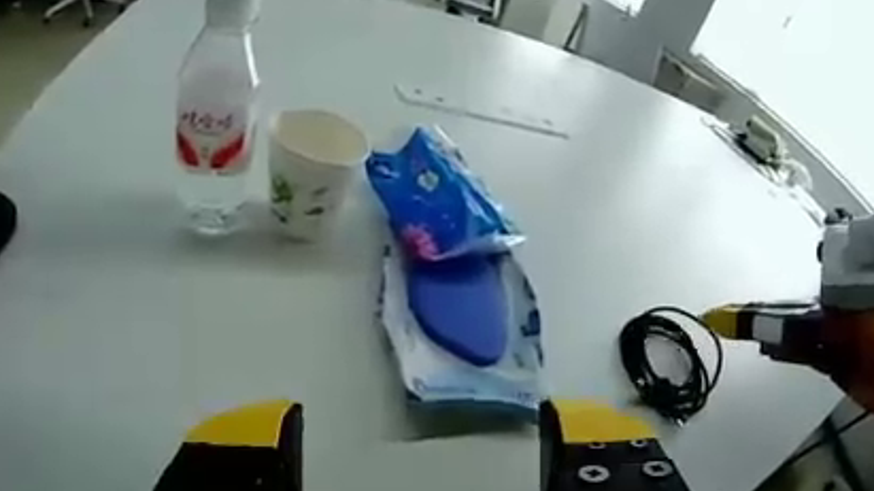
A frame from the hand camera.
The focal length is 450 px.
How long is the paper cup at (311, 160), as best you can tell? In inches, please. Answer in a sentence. The estimated length of the paper cup at (311, 160) is 3.6 in.
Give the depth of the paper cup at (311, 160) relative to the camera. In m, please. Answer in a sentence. In this image, the depth of the paper cup at (311, 160) is roughly 0.281 m.
